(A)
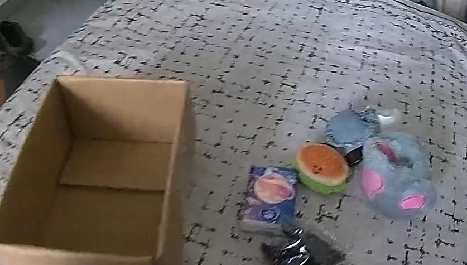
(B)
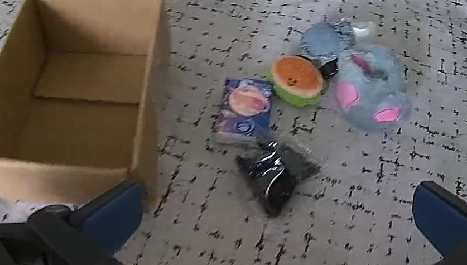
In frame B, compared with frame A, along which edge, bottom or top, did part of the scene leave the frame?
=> top
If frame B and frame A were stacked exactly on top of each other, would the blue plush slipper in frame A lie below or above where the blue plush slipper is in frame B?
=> below
